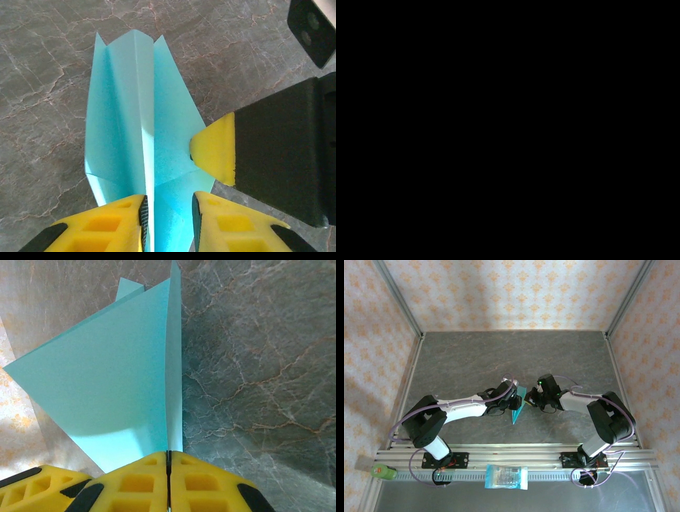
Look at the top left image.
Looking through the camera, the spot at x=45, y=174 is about 13 cm away.
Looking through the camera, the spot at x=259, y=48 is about 21 cm away.
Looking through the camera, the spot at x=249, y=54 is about 20 cm away.
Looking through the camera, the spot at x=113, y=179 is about 11 cm away.
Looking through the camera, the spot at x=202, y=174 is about 15 cm away.
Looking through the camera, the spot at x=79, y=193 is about 13 cm away.
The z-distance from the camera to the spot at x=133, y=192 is 11 cm.
